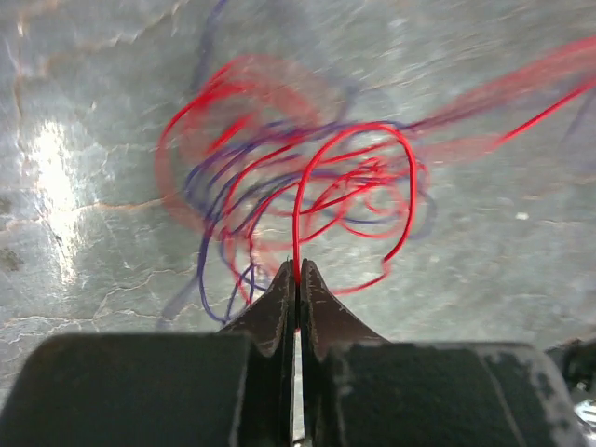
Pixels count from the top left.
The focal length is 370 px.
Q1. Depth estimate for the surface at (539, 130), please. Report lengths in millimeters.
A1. Around 293 mm

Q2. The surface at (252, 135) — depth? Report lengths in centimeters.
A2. Around 19.8 cm

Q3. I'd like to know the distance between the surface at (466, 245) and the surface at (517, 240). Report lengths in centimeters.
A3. Around 6.2 cm

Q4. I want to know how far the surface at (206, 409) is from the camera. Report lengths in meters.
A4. Around 0.030 m

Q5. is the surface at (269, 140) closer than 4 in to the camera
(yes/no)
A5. No

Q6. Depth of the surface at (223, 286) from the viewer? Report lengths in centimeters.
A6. Around 21.2 cm

